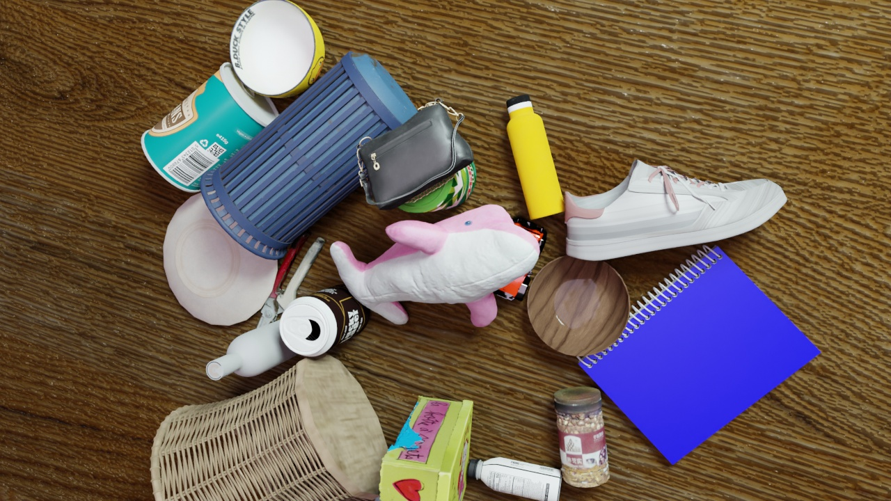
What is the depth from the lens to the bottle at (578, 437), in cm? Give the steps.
Edges: (576, 386), (587, 487)
Actual size across the line of sight: about 12.2 cm
Size in the image = sqrt((587 - 576)^2 + (487 - 386)^2) = 102 px
Focal length: about 640 px
Distance from the camera = focal length * actual size / size in the image = 640 * 12.2 / 102 = 76.5 cm
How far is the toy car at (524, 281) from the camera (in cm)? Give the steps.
Edges: (531, 220), (510, 300)
Actual size across the line of sight: about 9.9 cm
Size in the image = sqrt((531 - 510)^2 + (300 - 220)^2) = 83 px
Distance from the camera = focal length * actual size / size in the image = 640 * 9.9 / 83 = 76.3 cm
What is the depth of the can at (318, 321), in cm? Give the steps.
Edges: (283, 341), (356, 300)
Actual size across the line of sight: about 10.5 cm
Size in the image = sqrt((356 - 283)^2 + (341 - 300)^2) = 84 px
Distance from the camera = focal length * actual size / size in the image = 640 * 10.5 / 84 = 80.0 cm
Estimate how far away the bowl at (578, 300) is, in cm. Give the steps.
Edges: (526, 306), (630, 306)
Actual size across the line of sight: about 12.3 cm
Size in the image = 630 - 526 = 104 px
Distance from the camera = focal length * actual size / size in the image = 640 * 12.3 / 104 = 75.7 cm
